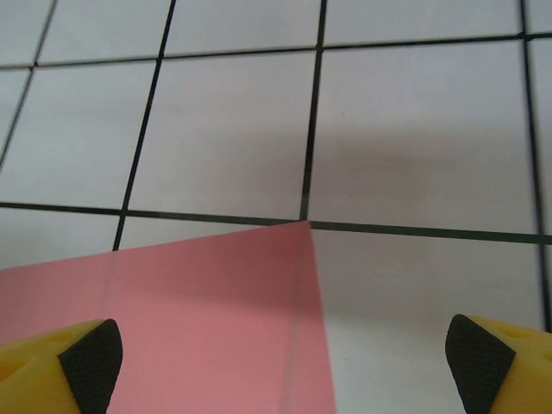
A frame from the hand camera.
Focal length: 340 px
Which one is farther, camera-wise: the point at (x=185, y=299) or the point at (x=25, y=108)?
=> the point at (x=25, y=108)
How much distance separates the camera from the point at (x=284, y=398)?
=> 14.4 cm
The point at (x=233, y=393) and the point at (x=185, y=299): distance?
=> 4.8 cm
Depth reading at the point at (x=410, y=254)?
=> 14.9 cm
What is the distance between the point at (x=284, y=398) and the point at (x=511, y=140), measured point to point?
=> 15.2 cm
